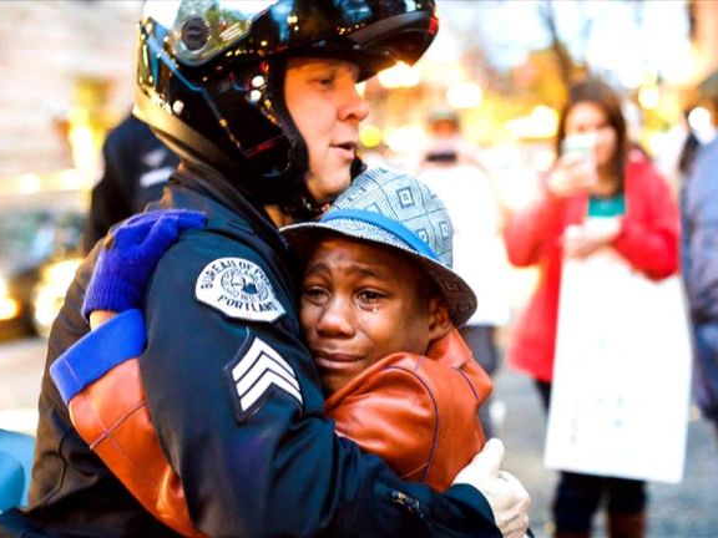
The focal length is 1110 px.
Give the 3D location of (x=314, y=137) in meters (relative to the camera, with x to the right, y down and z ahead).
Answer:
(-0.08, -0.25, 2.09)

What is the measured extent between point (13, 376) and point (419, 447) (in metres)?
10.1

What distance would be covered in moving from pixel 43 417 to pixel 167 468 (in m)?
0.35

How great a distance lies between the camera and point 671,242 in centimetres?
458

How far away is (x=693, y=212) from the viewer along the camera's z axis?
12.7 ft

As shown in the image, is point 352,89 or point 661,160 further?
point 661,160

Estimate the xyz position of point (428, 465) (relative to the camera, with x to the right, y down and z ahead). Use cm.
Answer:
(12, 33, 184)

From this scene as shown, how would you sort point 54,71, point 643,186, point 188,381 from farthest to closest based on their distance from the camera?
1. point 54,71
2. point 643,186
3. point 188,381

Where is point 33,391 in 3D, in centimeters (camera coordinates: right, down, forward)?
(-301, 113, 1035)

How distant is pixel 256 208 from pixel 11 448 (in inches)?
36.6

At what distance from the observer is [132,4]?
34.1 meters

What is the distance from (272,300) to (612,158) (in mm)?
3210

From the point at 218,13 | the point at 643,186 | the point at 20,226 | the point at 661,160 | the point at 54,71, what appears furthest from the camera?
the point at 54,71

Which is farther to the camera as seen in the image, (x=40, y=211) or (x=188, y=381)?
(x=40, y=211)

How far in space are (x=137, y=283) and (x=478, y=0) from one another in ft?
68.7

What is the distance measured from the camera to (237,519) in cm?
160

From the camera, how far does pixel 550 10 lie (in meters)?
16.9

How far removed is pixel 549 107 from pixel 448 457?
109 ft

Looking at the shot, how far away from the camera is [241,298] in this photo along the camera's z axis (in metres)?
1.69

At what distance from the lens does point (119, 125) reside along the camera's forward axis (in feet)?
14.8

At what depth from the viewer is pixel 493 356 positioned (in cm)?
597

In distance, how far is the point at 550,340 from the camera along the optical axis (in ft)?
15.3

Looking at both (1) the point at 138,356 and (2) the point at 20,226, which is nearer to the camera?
(1) the point at 138,356
